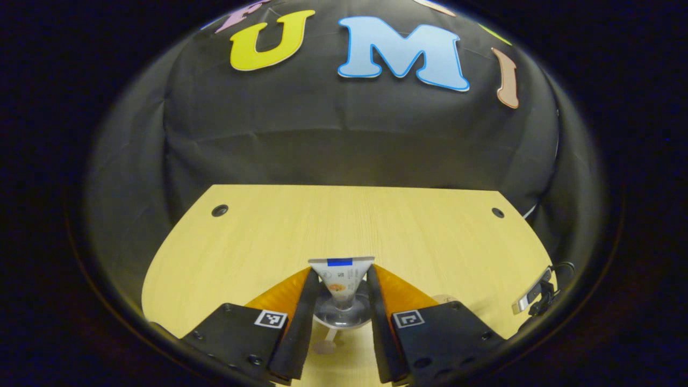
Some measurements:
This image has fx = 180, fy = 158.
**I want to know how far the spot at pixel (x=273, y=185) is from the camera.**
The camera's distance to the spot at pixel (x=273, y=185) comes out to 56.4 cm.

**Range to the spot at pixel (x=215, y=183)?**
The camera's distance to the spot at pixel (x=215, y=183) comes out to 64.6 cm.

**The spot at pixel (x=343, y=121) is how far from the spot at pixel (x=231, y=154)?**
The direct distance between the spot at pixel (x=231, y=154) and the spot at pixel (x=343, y=121) works out to 45.6 cm.

**Compare the depth of the spot at pixel (x=343, y=121) and the spot at pixel (x=293, y=149); which is closer to the camera?**
The nearer to the camera, of the spot at pixel (x=343, y=121) and the spot at pixel (x=293, y=149), is the spot at pixel (x=343, y=121).

**between the spot at pixel (x=379, y=280) and the spot at pixel (x=231, y=154) which is further from camera**
Of the pair the spot at pixel (x=379, y=280) and the spot at pixel (x=231, y=154), the one farther out is the spot at pixel (x=231, y=154).

**How far into the scene is the spot at pixel (x=365, y=214), counting from the camera?**
From the viewpoint of this photo, the spot at pixel (x=365, y=214) is 43.8 cm away.

